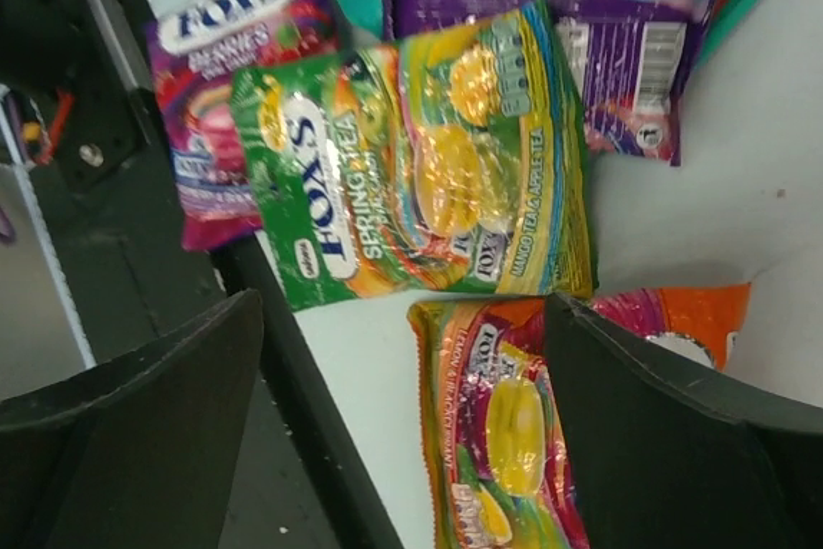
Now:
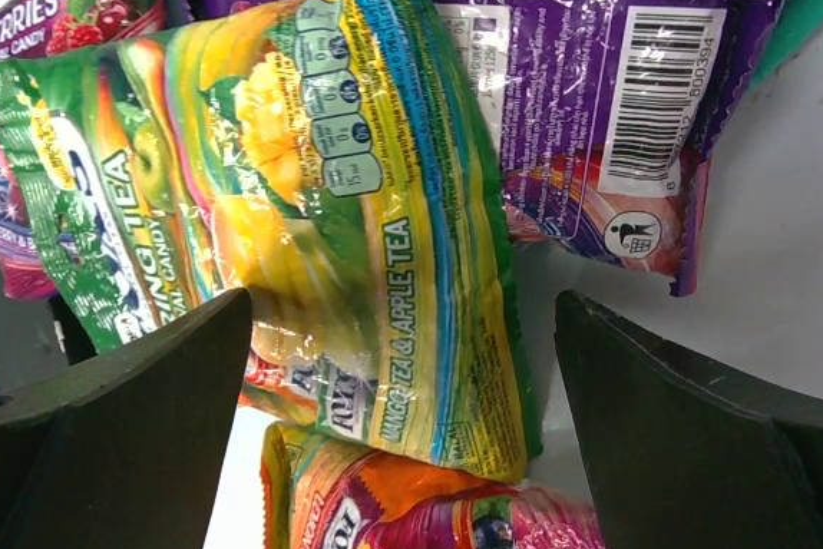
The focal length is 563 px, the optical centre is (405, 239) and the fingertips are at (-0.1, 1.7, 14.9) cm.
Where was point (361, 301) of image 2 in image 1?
[513, 178]
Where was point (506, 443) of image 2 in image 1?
[584, 269]
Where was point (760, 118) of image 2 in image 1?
[700, 84]
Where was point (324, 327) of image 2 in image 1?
[484, 201]
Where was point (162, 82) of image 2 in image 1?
[396, 67]
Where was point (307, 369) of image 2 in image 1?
[465, 236]
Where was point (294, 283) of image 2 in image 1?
[469, 175]
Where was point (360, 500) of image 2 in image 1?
[494, 322]
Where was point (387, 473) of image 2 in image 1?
[509, 306]
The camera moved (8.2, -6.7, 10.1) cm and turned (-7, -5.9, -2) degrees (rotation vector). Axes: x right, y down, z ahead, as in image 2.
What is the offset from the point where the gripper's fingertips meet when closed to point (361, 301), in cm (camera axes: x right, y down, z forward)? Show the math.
Same point in image 1: (513, 178)
Lens distortion: small
Corrected for the turn = (513, 178) rotated by (7, 5.9, 2) degrees = (581, 110)
Disparity in x = 581 - 361 = 220 px
Pixels from centre = 581 - 405 = 176 px
Depth = (focal length · move right - pixels from centre · move ahead) / disparity = (563 · 8.2 - 176 · 10.1) / 220 = (4616.6 - 1777.6) / 220 = 2839 / 220 = 12.9 cm
Right of the camera = (x - centre x) · depth / focal length = (361 - 405) · 12.9 / 563 = -1.0 cm
Down from the camera = (y - centre y) · depth / focal length = (301 - 239) · 12.9 / 563 = 1.4 cm
Offset = (right, down, depth) - fingertips = (-1.0, 1.4, 12.9) - (-0.1, 1.7, 14.9) = (-0.9, -0.3, -2.0) cm
Is that point where the fingertips would close? maybe
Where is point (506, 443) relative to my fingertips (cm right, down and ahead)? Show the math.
Same point in image 1: (584, 269)
Lens distortion: small
Corrected for the turn = (584, 269) rotated by (7, 5.9, 2) degrees = (650, 207)
Disparity in y = 207 - 443 = -236 px
Pixels from centre = 207 - 239 = -32 px
Depth = (focal length · move down - pixels from centre · move ahead) / disparity = (563 · (-6.7) - (-32) · 10.1) / (-236) = (-3772.1 - (-323.2)) / (-236) = -3448.9 / (-236) = 14.6 cm
Right of the camera = (x - centre x) · depth / focal length = (506 - 405) · 14.6 / 563 = 2.6 cm
Down from the camera = (y - centre y) · depth / focal length = (443 - 239) · 14.6 / 563 = 5.3 cm
Offset = (right, down, depth) - fingertips = (2.6, 5.3, 14.6) - (-0.1, 1.7, 14.9) = (2.7, 3.6, -0.3) cm
Is that point where the fingertips would close? no
